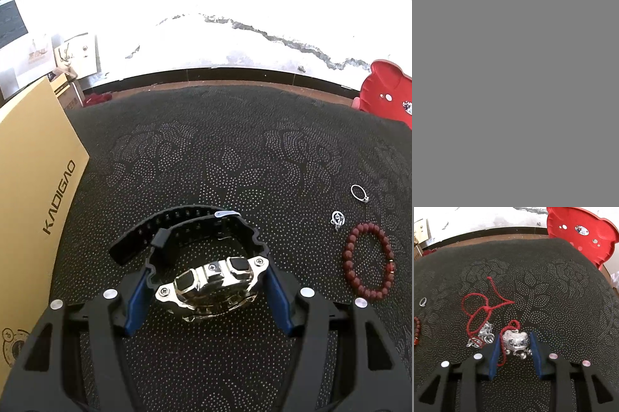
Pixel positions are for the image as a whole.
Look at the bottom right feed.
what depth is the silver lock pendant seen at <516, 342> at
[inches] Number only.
4.6
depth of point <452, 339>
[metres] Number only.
0.129
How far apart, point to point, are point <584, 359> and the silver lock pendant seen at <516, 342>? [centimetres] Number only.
9.4
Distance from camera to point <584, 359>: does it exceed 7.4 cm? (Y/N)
Y
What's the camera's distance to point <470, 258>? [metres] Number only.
0.215
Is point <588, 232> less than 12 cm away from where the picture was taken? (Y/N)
N
